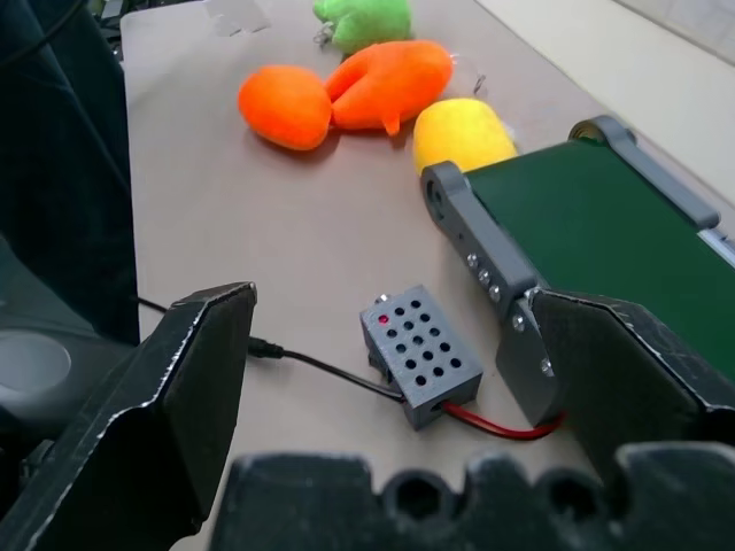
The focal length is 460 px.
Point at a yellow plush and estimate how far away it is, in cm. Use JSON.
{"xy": [461, 131], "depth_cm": 30.5}
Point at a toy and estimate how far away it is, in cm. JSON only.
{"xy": [363, 23], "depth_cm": 41.4}
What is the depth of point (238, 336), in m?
0.09
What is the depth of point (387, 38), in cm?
42.4
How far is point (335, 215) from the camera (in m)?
0.32
